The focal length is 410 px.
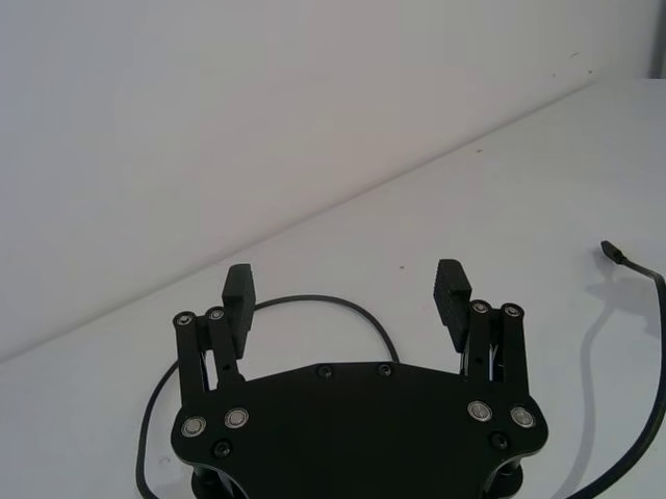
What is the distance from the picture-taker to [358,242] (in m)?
0.482

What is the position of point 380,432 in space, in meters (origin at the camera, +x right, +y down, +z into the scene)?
(0.011, 0.046, 0.099)

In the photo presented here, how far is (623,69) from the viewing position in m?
0.801

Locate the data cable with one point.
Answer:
(333, 301)

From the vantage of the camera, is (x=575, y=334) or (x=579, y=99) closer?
(x=575, y=334)

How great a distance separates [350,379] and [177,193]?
364mm

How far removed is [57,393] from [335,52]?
17.66 inches

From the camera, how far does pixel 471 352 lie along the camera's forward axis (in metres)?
0.137

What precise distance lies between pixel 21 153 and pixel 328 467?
1.268ft

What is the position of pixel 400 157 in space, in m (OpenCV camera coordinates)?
(0.091, -0.119, 0.569)

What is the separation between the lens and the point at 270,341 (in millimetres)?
391

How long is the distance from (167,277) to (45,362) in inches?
5.39

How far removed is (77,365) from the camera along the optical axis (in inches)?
15.70

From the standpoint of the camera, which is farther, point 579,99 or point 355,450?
point 579,99

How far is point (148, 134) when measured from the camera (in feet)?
1.286

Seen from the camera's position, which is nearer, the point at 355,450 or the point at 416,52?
the point at 355,450

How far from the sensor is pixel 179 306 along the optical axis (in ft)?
1.490

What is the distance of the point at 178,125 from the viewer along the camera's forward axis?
0.404 metres
